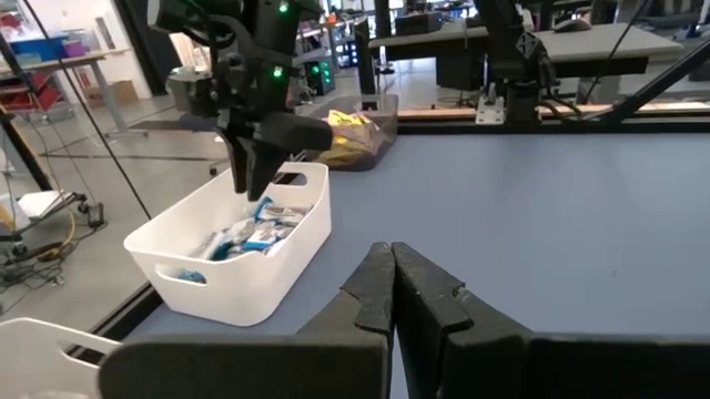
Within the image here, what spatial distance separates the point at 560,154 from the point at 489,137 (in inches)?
5.07

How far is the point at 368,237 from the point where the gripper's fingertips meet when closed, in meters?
0.322

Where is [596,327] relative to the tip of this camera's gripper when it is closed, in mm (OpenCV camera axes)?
(179, 80, 173)

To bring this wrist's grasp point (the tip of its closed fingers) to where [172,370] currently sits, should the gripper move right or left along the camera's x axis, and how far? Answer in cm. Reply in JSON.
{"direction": "left", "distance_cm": 2.8}

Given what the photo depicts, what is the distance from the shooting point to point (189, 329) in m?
0.335

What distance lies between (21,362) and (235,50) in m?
0.290

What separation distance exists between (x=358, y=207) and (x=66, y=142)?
4.582 m

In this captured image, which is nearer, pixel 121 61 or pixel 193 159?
pixel 193 159

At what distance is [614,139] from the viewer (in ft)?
1.911

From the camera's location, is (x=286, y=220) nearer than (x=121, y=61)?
Yes

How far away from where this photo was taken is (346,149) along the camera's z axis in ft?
1.915

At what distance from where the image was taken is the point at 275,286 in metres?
0.335

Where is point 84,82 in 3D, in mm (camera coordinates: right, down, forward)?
(-3442, -1523, 4479)

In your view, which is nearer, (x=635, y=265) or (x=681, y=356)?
(x=681, y=356)

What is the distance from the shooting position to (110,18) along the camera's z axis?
15.182ft

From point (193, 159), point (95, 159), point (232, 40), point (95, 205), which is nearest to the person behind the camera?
point (232, 40)

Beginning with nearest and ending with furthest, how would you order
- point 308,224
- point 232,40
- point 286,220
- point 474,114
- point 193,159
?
point 232,40 → point 308,224 → point 286,220 → point 474,114 → point 193,159

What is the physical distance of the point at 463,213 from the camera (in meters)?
0.451

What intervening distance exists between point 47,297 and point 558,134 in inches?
90.42

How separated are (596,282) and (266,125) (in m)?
0.329

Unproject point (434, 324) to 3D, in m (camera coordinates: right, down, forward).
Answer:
(0.013, 0.021, 0.063)

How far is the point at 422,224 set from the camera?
1.446ft

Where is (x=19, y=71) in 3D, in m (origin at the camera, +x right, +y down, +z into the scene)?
(-2.146, -0.837, 2.259)

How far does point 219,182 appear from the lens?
1.434ft

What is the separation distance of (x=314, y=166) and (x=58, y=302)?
1979 mm

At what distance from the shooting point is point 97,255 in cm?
205.8

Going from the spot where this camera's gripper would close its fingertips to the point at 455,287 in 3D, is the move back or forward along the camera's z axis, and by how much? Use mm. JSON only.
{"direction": "back", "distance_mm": 35}
